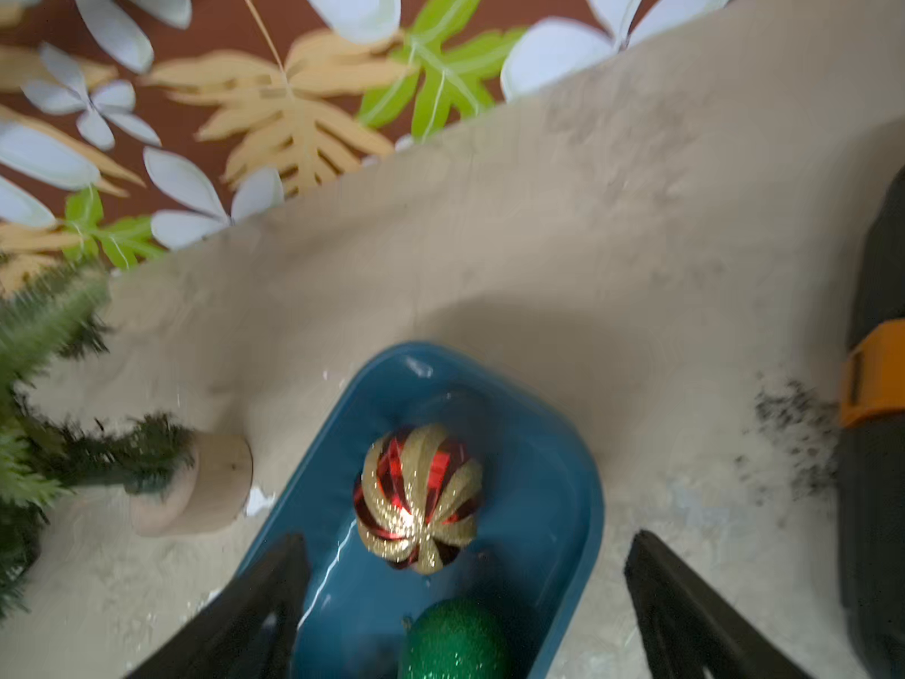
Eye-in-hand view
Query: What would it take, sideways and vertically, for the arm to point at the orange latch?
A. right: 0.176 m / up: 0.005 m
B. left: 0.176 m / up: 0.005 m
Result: A. right: 0.176 m / up: 0.005 m
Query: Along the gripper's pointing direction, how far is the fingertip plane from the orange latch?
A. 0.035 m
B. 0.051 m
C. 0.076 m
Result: C. 0.076 m
